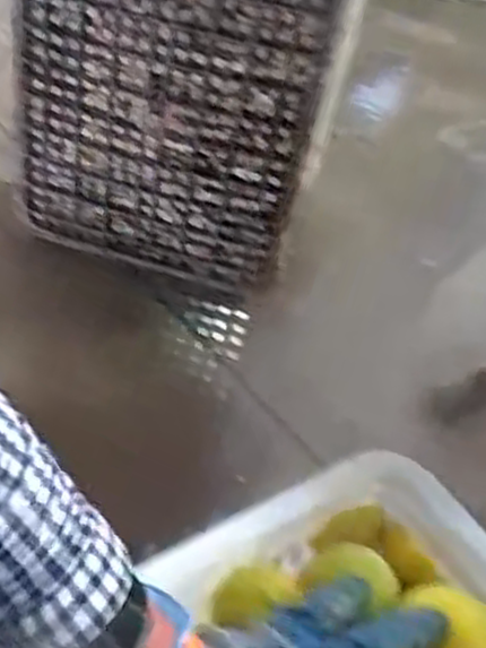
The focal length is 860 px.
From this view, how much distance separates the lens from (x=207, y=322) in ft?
3.35

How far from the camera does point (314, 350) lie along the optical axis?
3.431 ft

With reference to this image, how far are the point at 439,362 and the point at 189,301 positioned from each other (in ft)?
0.97

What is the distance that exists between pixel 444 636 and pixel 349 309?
577 millimetres

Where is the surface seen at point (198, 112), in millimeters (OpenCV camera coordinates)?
(-45, -216, 870)

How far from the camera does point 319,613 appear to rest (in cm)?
49.2

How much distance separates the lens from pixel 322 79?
81.6 cm

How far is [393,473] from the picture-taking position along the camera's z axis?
58.1 cm

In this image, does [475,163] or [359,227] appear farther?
[475,163]

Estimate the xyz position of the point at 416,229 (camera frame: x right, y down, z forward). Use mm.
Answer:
(215, -119, 1095)

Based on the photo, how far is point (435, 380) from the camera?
101.1cm

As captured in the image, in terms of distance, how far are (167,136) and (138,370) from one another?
27.0 centimetres

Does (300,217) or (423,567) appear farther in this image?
(300,217)

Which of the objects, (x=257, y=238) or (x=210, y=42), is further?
(x=257, y=238)

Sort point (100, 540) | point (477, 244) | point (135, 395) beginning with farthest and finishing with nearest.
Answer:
1. point (477, 244)
2. point (135, 395)
3. point (100, 540)

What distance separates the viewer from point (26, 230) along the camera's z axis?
3.493 ft

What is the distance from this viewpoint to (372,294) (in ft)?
3.47

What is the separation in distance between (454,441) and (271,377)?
216 millimetres

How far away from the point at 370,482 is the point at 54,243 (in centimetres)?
60.3

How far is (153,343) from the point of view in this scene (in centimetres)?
101.1

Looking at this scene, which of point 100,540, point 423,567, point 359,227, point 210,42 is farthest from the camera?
point 359,227

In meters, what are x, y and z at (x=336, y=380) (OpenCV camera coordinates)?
(0.108, 0.066, 1.034)

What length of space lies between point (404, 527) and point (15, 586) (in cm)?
29.0
